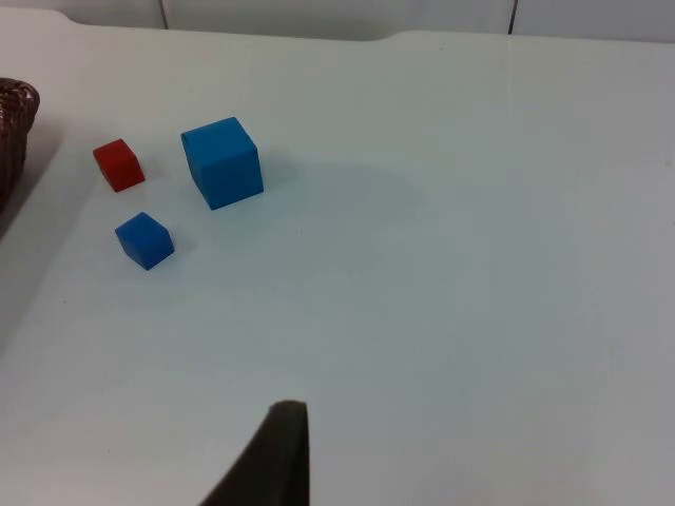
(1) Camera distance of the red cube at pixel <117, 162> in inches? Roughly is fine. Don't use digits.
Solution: Twenty-two inches
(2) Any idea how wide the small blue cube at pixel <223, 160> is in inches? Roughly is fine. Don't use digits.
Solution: Two inches
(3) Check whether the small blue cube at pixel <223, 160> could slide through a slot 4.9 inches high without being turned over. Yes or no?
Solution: Yes
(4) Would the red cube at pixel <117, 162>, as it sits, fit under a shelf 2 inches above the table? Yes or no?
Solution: Yes
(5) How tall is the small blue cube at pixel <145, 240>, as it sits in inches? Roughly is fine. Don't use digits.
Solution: One inch
